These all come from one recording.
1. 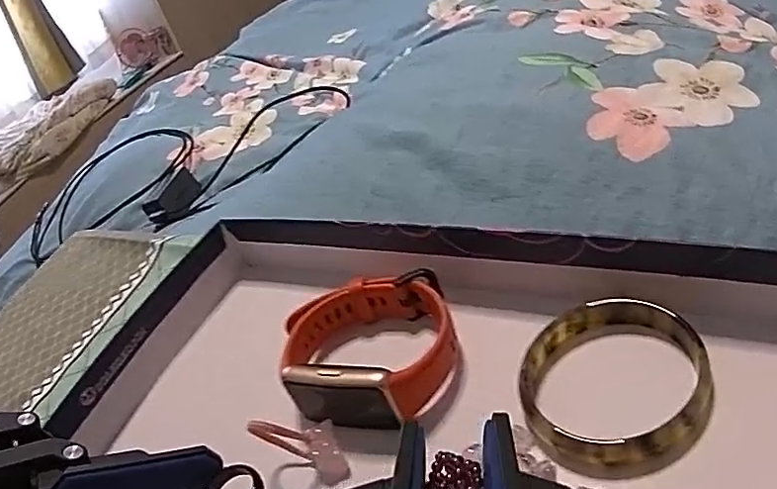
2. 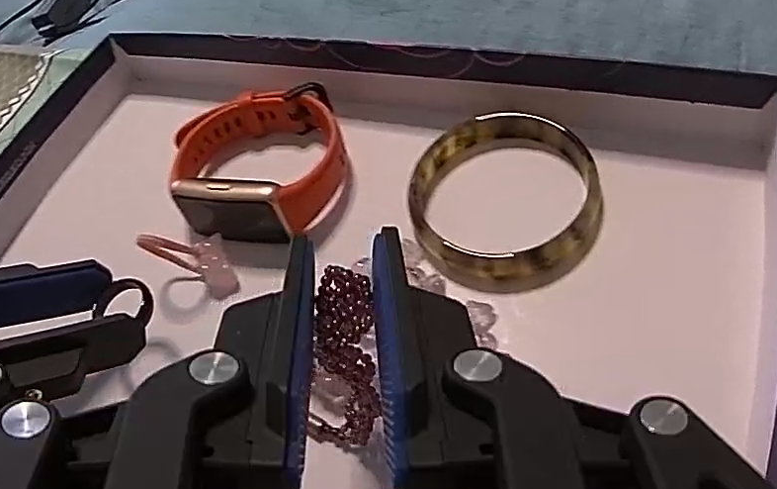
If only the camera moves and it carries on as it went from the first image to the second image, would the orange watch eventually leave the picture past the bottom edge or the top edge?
the top edge

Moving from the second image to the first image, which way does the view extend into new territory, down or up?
up

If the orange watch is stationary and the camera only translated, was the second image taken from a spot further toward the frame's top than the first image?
no

